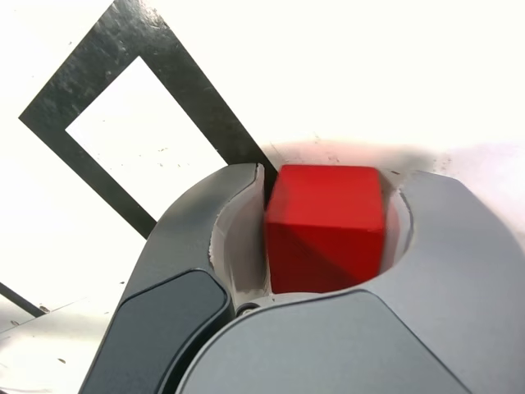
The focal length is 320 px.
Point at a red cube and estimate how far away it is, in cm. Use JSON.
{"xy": [324, 226], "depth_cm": 10.4}
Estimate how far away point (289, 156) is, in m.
0.138
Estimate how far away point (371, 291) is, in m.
0.062
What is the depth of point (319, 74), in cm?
11.5
